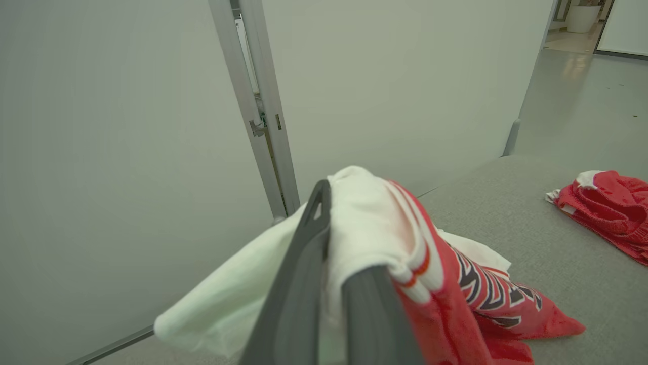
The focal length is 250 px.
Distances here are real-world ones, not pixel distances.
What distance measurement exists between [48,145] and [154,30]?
23.3cm

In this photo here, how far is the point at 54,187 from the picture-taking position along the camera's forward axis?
373mm

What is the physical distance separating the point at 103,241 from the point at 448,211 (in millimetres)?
634

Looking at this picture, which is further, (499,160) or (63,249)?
(499,160)

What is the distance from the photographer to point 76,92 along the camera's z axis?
0.338 meters

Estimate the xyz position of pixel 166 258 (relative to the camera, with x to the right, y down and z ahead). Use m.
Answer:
(-0.338, 0.182, 0.522)

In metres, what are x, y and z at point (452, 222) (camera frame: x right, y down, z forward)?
(0.211, 0.080, 0.403)

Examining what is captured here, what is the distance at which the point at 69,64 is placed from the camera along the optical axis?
322mm

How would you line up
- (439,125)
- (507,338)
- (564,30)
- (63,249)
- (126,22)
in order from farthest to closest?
(564,30), (439,125), (63,249), (126,22), (507,338)

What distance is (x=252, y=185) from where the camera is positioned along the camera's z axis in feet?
1.791

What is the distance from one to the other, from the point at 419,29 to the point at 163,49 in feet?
1.761

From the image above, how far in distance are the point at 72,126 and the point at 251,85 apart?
0.921 ft

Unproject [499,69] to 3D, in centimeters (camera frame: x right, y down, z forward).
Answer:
(57.4, -34.0, 78.6)

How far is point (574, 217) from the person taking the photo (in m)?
0.367

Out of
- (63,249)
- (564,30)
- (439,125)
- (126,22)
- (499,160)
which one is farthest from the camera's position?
(564,30)

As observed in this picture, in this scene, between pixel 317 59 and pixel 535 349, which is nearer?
pixel 535 349

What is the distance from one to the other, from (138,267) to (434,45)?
2.801 feet

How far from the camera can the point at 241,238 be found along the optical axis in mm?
594

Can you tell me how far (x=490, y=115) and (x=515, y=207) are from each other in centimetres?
60.6

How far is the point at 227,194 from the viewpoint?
0.527 m

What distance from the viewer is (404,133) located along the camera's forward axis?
70.7 centimetres

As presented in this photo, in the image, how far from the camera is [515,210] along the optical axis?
0.404 m

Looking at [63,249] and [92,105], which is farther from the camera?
[63,249]
